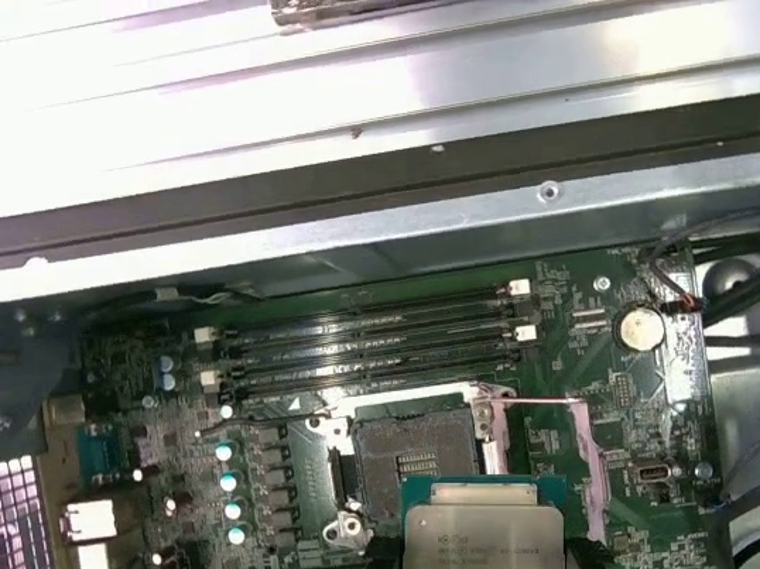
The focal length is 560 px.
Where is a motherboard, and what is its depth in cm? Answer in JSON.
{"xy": [262, 427], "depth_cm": 27.7}
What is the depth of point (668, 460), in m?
0.267
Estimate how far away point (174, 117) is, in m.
0.305
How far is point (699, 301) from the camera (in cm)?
24.7
